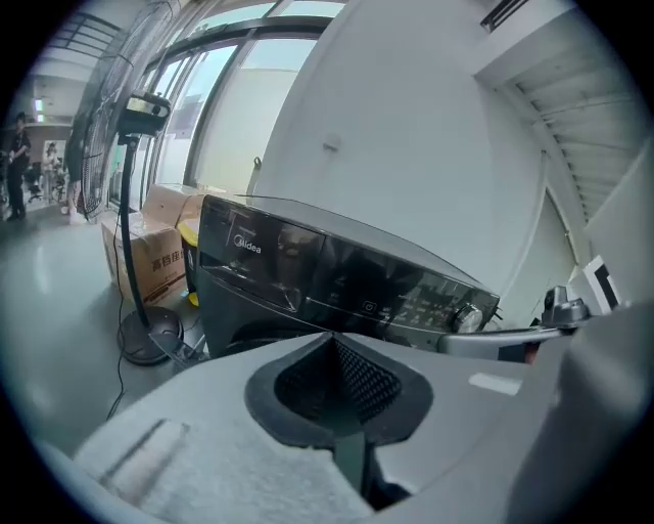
depth check: point (x=365, y=309) vs point (x=229, y=177), which is farther
Format: JSON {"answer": "point (x=229, y=177)"}
depth check: the panel @ (x=338, y=282) vs point (x=432, y=163), which is farther
Format: JSON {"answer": "point (x=432, y=163)"}
depth check: point (x=379, y=289) vs point (x=351, y=155), which is farther
Format: JSON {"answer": "point (x=351, y=155)"}
depth check: point (x=408, y=282) vs point (x=424, y=232), which is farther
Format: JSON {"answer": "point (x=424, y=232)"}
How far off is point (x=351, y=155) from the panel @ (x=338, y=282), in mm? Format: JSON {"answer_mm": 855}
Please determine how far apart point (x=365, y=309) and point (x=408, y=282) are. (Unit: mm) Format: JSON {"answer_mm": 69}
Checking: how far is point (x=432, y=163) from point (x=379, y=289), in mm? Format: JSON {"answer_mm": 1012}
